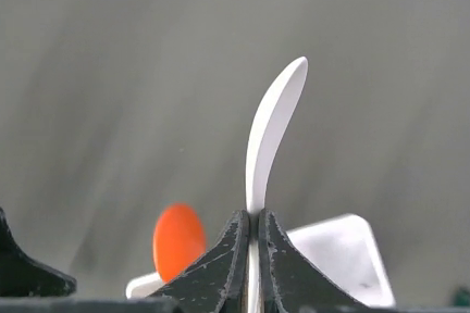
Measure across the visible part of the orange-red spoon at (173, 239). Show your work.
Physical size ≈ 3.0 cm
Opposite edges: (153, 257), (198, 219)
Apparent size = √((198 - 153)² + (257 - 219)²) = 59 px
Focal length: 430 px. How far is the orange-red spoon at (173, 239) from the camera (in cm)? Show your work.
Distance from the camera = focal length × physical size / apparent size = 430 × 3.0 / 59 = 21.9 cm
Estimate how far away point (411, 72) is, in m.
0.331
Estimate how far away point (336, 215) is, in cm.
33.0
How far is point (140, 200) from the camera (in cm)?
38.2
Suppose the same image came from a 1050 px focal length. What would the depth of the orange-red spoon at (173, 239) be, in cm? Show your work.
Distance from the camera = focal length × physical size / apparent size = 1050 × 3.0 / 59 = 53.4 cm
